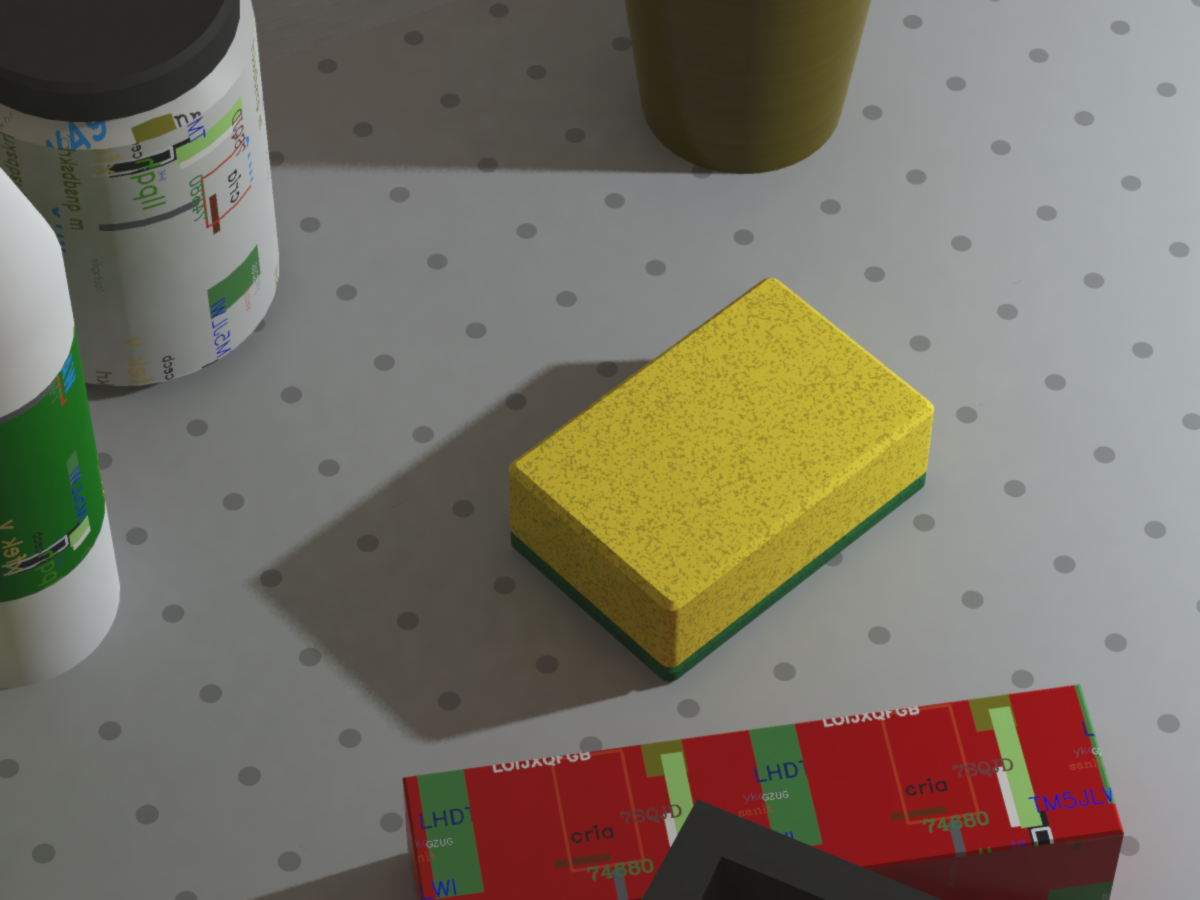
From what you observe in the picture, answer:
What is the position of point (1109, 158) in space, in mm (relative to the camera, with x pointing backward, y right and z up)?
(-1116, 154, 88)

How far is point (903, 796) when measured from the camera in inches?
36.78

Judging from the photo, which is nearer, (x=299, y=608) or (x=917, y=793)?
(x=917, y=793)

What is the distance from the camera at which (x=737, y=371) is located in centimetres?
101.9

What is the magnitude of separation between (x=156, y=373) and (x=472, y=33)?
0.552ft

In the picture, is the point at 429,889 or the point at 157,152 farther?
the point at 157,152

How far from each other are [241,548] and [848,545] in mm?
169

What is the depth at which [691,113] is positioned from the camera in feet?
3.58

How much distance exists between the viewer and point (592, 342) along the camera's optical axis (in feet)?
3.52

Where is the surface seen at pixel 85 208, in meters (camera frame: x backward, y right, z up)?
(-0.993, -0.139, 0.065)

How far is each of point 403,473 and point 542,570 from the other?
53 millimetres

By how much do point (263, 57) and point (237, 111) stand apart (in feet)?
4.55

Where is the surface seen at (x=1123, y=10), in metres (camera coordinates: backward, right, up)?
(-1.154, 0.164, 0.138)

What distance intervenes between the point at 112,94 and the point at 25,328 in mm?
95

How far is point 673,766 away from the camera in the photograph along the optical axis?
36.99 inches

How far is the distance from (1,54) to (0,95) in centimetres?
1.1

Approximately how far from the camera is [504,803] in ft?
3.06

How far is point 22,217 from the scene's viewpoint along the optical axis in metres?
0.89

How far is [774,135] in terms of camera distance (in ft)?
3.60

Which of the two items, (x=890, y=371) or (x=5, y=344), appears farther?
(x=890, y=371)

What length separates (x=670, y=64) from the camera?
42.42 inches
